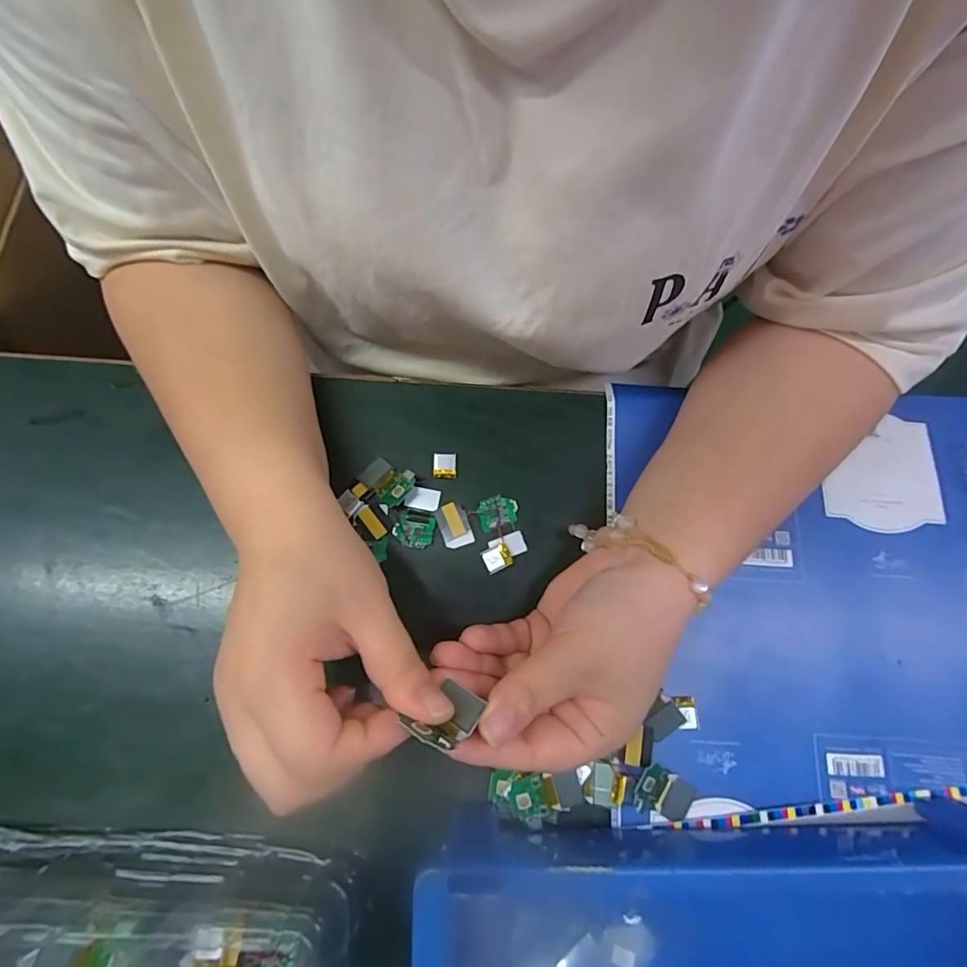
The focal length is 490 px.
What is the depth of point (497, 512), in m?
0.311
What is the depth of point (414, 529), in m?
0.307
